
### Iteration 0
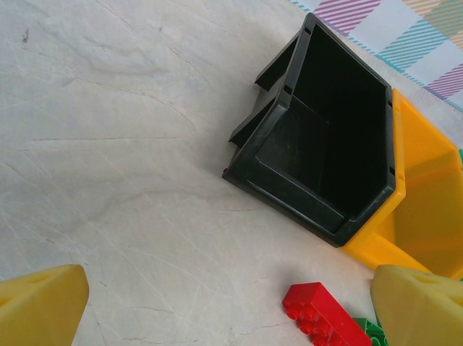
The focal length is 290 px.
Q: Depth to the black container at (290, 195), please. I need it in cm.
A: 21.9
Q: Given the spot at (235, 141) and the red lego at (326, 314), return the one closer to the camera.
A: red lego at (326, 314)

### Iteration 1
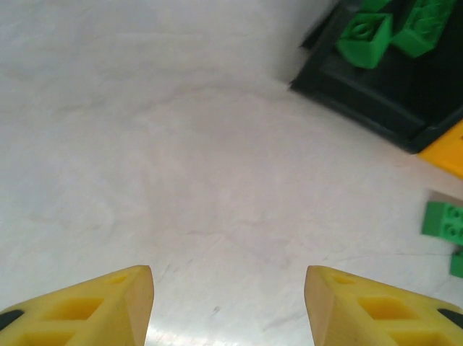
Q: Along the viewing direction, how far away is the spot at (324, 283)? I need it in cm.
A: 7.7
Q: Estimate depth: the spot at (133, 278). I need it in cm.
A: 7.9
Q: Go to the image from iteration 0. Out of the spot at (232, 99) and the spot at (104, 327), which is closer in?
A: spot at (104, 327)

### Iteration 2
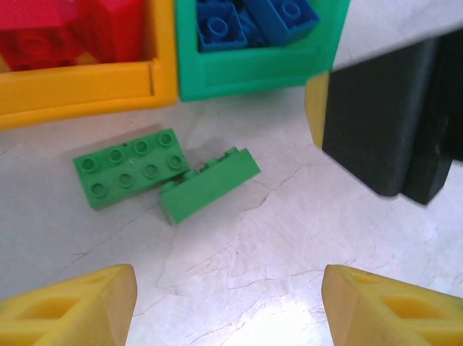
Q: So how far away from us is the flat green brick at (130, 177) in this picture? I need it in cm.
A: 17.0

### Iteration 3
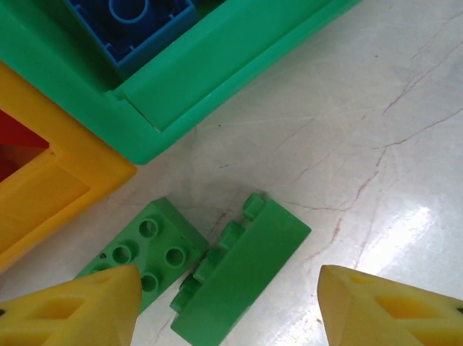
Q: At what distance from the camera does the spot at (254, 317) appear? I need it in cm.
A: 13.8
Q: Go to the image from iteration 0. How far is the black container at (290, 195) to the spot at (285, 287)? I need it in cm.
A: 7.7
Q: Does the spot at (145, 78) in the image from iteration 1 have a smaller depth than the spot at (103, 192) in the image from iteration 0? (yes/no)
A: No.
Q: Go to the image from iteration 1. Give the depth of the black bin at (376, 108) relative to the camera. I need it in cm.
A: 21.3
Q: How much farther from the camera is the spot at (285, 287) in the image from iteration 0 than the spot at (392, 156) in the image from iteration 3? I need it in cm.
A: 9.8
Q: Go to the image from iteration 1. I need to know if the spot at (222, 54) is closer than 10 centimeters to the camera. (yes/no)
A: No.
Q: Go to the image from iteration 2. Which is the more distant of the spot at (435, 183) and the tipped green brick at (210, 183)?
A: tipped green brick at (210, 183)
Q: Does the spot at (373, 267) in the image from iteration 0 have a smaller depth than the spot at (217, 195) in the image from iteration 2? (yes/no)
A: No.
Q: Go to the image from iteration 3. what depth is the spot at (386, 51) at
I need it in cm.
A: 13.0
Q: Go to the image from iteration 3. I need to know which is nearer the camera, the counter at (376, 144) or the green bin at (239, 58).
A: green bin
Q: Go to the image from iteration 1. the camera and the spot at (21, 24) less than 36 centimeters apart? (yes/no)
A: Yes.
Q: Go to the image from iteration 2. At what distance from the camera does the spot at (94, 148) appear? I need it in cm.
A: 18.9
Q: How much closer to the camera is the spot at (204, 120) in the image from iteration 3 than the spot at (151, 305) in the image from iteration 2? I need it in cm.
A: 4.0
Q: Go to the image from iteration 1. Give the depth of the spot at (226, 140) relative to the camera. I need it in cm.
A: 23.1
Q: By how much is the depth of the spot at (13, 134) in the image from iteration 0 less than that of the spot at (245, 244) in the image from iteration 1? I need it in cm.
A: 5.6
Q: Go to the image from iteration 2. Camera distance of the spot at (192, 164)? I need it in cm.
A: 20.6
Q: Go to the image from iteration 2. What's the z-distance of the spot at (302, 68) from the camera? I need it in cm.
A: 20.8
